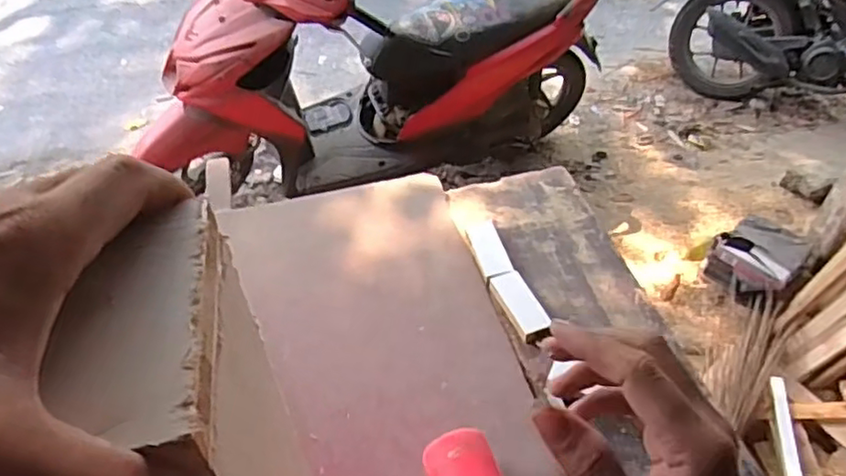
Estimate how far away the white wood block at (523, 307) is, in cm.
83.0
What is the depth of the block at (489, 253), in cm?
90.7
